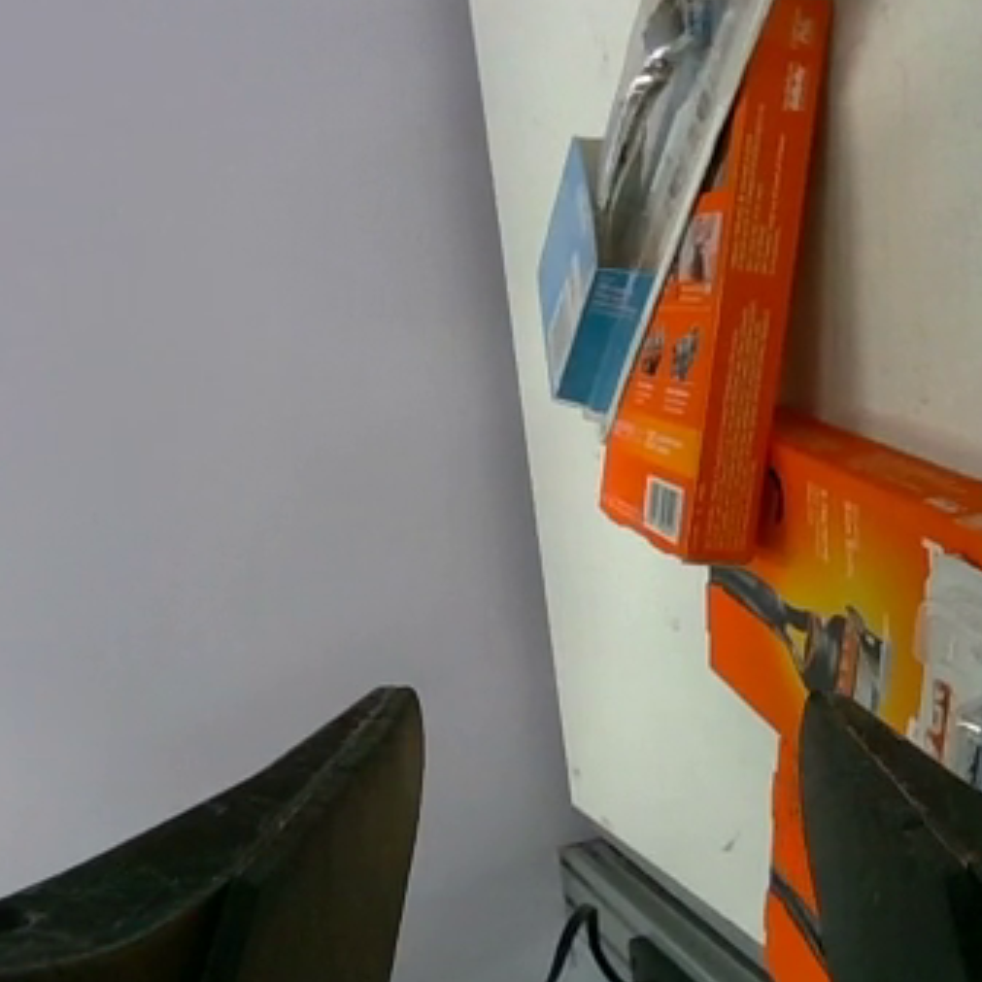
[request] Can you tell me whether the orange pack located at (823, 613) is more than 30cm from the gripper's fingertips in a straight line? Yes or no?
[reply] No
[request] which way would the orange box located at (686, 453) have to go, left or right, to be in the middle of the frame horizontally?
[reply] Left
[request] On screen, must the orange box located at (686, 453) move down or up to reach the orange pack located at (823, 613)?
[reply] Down
